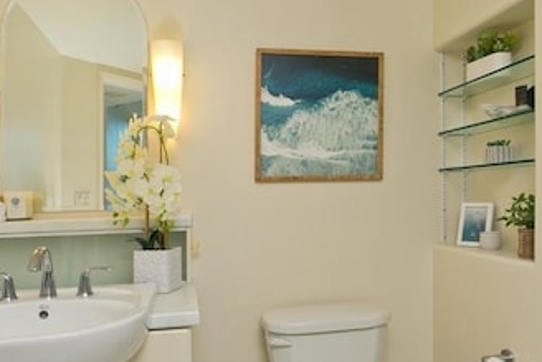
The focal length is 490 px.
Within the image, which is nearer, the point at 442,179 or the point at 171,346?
the point at 171,346

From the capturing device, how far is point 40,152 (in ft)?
5.85

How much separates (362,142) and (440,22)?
573 mm

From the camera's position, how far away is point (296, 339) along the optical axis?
1705 mm

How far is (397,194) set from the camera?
2009 millimetres

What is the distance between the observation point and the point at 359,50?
1.99 meters

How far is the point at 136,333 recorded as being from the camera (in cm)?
116

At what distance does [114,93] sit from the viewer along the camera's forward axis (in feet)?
6.00

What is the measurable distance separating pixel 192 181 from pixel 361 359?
0.89m

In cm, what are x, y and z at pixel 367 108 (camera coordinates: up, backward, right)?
(29, -199, 39)

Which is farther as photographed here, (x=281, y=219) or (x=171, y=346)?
(x=281, y=219)

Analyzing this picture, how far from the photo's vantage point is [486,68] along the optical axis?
1.73 meters

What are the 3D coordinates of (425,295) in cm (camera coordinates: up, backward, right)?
(-47, -203, 64)

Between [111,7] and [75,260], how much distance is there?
0.93 metres

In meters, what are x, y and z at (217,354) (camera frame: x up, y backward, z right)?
(-0.67, -1.88, -0.20)

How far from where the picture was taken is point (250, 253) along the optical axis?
74.9 inches

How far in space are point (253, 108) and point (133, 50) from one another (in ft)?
1.62

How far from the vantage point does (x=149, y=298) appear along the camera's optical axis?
1414 millimetres

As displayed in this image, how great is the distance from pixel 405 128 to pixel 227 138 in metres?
0.73

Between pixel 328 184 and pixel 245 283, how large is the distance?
0.51 m

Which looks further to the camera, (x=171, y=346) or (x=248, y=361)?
(x=248, y=361)
